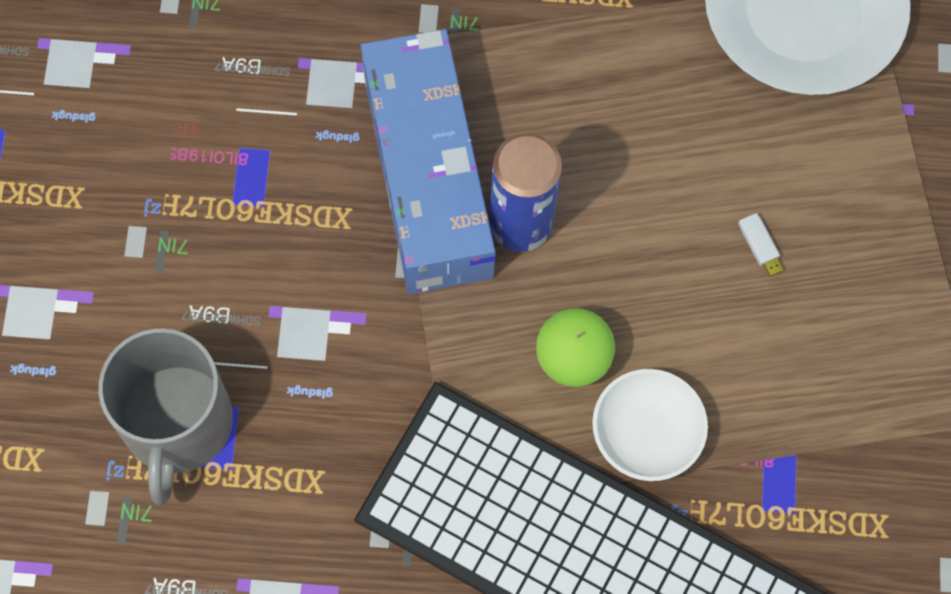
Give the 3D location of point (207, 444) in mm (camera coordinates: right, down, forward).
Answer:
(-210, 115, 1416)

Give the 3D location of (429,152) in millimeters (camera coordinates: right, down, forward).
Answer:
(-37, -117, 1469)

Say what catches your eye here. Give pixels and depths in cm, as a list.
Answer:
- mug [166, 404]: 146.8 cm
- box [428, 162]: 146.7 cm

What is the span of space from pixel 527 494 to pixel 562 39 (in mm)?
407

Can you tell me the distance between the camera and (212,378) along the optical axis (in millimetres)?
1468

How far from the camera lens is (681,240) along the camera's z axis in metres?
1.521

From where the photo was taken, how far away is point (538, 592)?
1.410 m

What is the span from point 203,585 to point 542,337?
13.06 inches

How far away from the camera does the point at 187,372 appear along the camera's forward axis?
1.476 m

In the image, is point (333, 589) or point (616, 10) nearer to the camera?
point (333, 589)

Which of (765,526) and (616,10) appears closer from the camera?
(765,526)

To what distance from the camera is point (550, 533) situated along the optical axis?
1.427 metres

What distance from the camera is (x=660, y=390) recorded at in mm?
1469

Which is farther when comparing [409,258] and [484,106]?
[484,106]

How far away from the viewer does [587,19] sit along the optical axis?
1584 mm

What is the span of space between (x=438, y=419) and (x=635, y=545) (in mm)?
186

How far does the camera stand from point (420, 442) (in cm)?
144.6

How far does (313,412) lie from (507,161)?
263mm
